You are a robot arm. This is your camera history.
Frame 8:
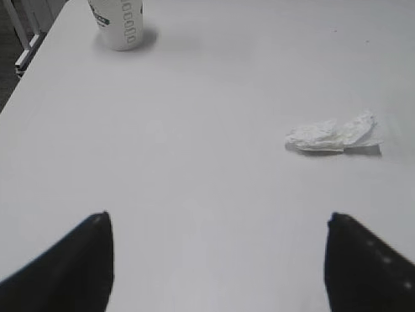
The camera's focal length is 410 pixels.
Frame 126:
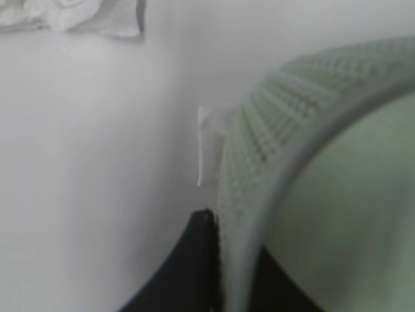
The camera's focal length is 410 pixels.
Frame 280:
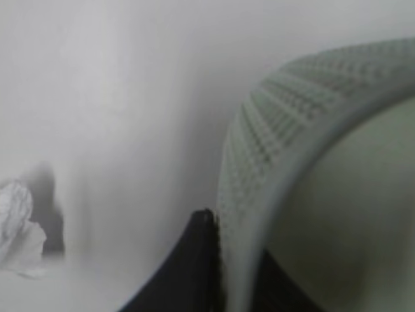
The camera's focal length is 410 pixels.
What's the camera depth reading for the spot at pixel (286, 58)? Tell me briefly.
Close to 19.2cm.
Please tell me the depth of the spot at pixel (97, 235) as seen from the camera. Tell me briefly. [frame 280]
Looks like 19.9cm.
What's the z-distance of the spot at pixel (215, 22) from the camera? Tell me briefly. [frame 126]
Approximately 19.3cm.
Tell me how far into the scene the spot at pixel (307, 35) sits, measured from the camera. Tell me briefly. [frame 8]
Roughly 60.7cm from the viewpoint.
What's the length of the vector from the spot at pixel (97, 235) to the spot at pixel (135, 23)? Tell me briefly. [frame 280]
About 10.0cm, straight-line.
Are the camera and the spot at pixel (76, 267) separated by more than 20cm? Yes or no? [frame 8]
No
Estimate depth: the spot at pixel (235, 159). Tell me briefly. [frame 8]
45.1cm, roughly.
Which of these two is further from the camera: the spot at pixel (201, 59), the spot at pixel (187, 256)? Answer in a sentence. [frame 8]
That would be the spot at pixel (201, 59).
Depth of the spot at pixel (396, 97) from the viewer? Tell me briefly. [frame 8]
Maybe 51.5cm.
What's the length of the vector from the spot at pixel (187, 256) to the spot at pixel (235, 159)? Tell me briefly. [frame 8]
~12.4cm
